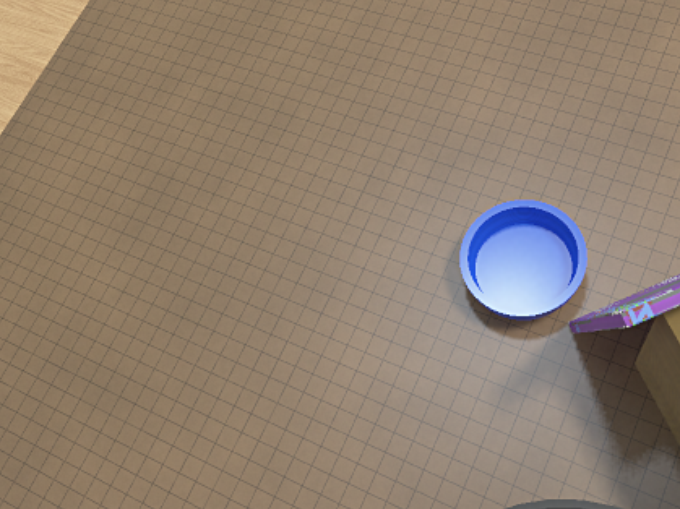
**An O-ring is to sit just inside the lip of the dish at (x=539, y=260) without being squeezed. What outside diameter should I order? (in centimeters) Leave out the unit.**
4.6

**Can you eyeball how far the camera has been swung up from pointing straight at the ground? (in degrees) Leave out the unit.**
27

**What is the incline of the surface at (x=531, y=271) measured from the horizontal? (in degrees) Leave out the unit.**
0

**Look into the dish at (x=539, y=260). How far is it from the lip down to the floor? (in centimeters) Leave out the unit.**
1.3

